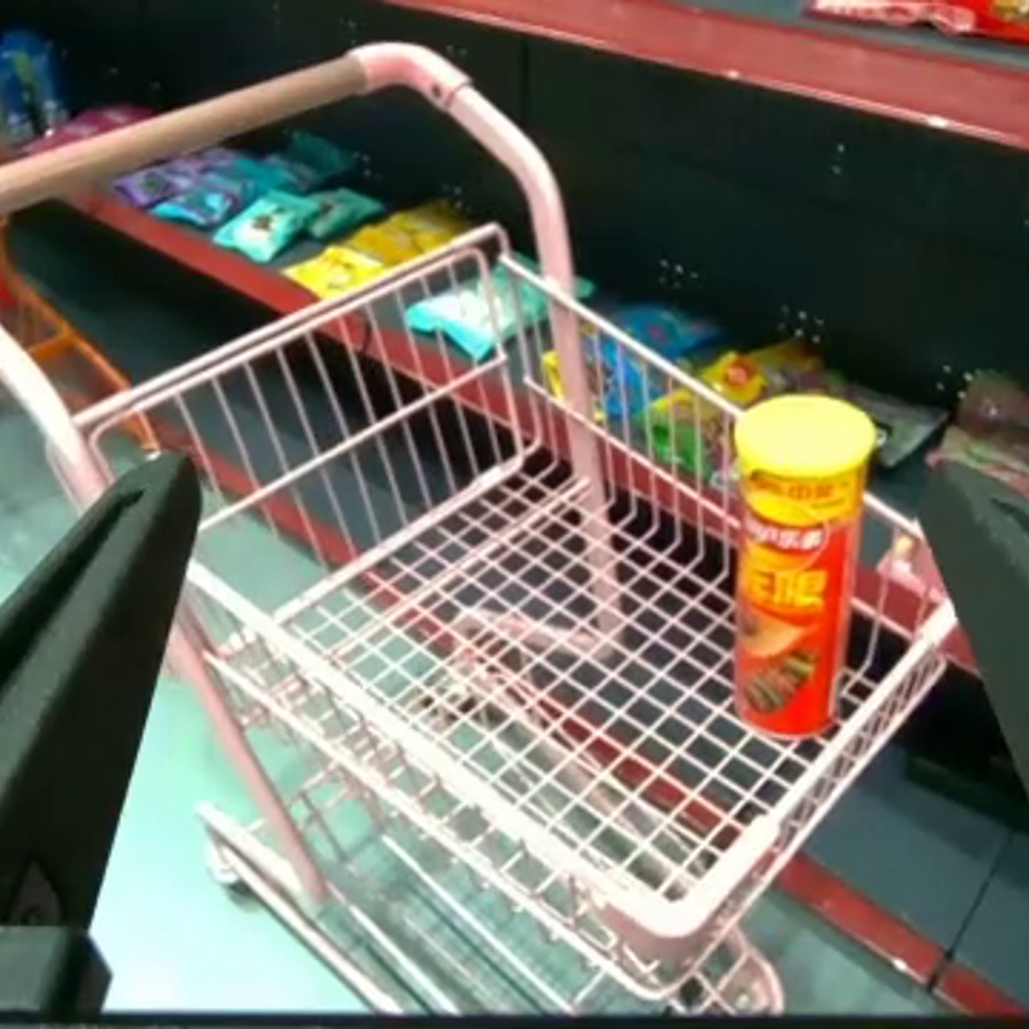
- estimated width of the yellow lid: 2.7 in
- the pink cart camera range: 23.8 in
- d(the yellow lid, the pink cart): 17.8 in
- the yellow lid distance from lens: 18.5 in
